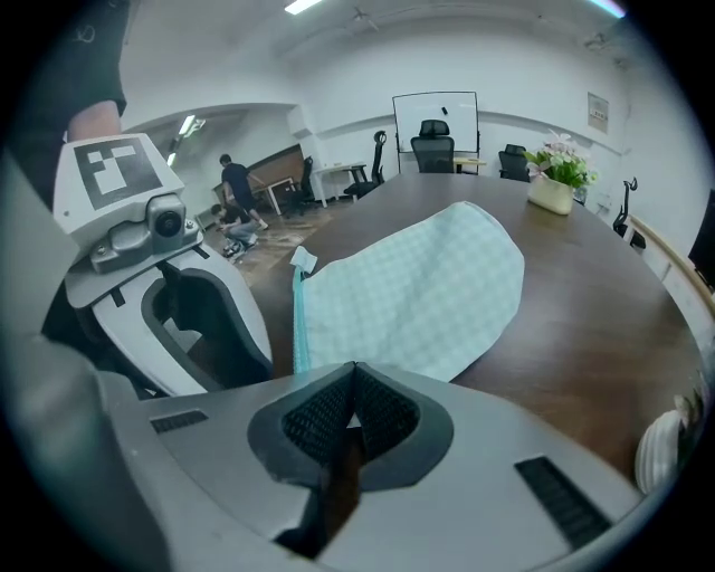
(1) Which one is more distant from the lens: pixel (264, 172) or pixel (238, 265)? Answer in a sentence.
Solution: Out of pixel (264, 172) and pixel (238, 265), the one further from the camera is pixel (264, 172).
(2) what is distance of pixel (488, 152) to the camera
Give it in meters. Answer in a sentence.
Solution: Along the camera's viewing axis, pixel (488, 152) is 1.81 meters out.
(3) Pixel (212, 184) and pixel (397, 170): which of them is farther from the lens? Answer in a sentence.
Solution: Of pixel (212, 184) and pixel (397, 170), the one sitting further away is pixel (212, 184).
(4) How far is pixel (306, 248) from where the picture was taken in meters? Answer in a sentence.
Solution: The z-distance from the camera to pixel (306, 248) is 0.28 meters.
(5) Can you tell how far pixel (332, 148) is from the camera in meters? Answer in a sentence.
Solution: Measured from the camera, pixel (332, 148) is 2.91 meters away.
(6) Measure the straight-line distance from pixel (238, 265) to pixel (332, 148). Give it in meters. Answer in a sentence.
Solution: distance from pixel (238, 265) to pixel (332, 148) is roughly 2.89 meters
